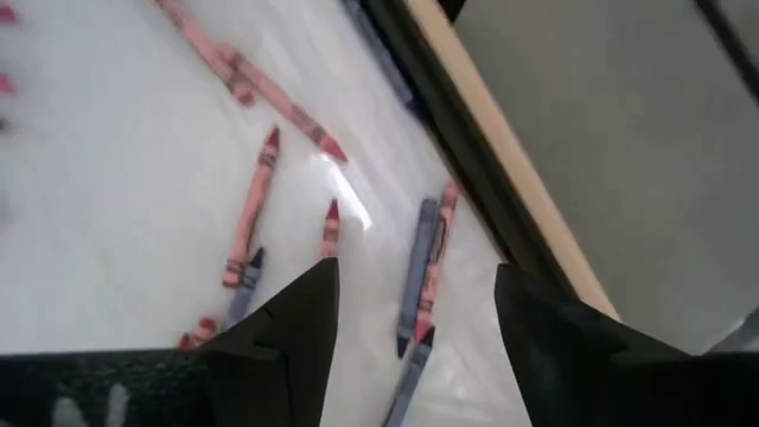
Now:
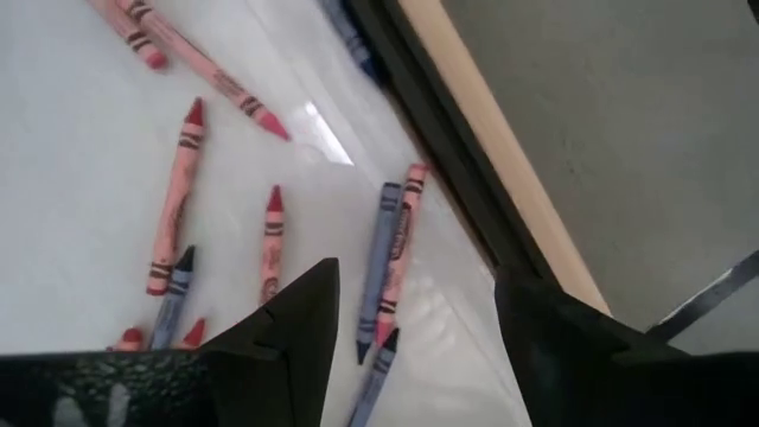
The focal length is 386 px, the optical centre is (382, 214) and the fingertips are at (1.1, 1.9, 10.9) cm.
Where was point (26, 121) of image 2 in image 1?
[137, 143]
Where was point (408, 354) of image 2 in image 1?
[442, 350]
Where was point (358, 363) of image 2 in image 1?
[398, 357]
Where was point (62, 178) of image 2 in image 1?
[159, 189]
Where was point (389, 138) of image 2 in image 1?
[428, 164]
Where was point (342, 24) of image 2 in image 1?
[391, 72]
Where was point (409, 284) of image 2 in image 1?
[445, 286]
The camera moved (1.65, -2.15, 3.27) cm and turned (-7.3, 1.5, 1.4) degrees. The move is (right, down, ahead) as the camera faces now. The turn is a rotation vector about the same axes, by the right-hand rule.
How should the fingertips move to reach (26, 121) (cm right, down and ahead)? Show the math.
Match in image 1: (137, 143)
Lens distortion: small
With the camera's turn undone = (137, 143) rotated by (7.3, -1.5, -1.4) degrees = (112, 95)
Parallax in x = 112 - 26 = 86 px
Pixels from centre = 112 - 382 = -270 px
Depth = (focal length · move right - pixels from centre · move ahead) / parallax = (386 · 1.65 - (-270) · 3.27) / 86 = (636.9 - (-882.9)) / 86 = 1519.8 / 86 = 17.7 cm
Right of the camera ≈ -16.6 cm
Down from the camera ≈ -4.3 cm
From the fingertips = (right, down, depth) - fingertips = (-16.6, -4.3, 17.7) - (1.1, 1.9, 10.9) = (-17.7, -6.2, 6.8) cm
Between the fingers? no
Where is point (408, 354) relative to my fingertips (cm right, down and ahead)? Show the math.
Match in image 1: (442, 350)
Lens distortion: small
With the camera's turn undone = (442, 350) rotated by (7.3, -1.5, -1.4) degrees = (432, 295)
Parallax in y = 295 - 354 = -59 px
Pixels from centre = 295 - 214 = 81 px
Depth = (focal length · move down - pixels from centre · move ahead) / parallax = (386 · (-2.15) - 81 · 3.27) / (-59) = (-829.9 - 264.87) / (-59) = -1094.77 / (-59) = 18.6 cm
Right of the camera = (x - centre x) · depth / focal length = (408 - 382) · 18.6 / 386 = 1.3 cm
Down from the camera = (y - centre y) · depth / focal length = (354 - 214) · 18.6 / 386 = 6.7 cm
From the fingertips = (right, down, depth) - fingertips = (1.3, 6.7, 18.6) - (1.1, 1.9, 10.9) = (0.2, 4.8, 7.7) cm
Between the fingers? no
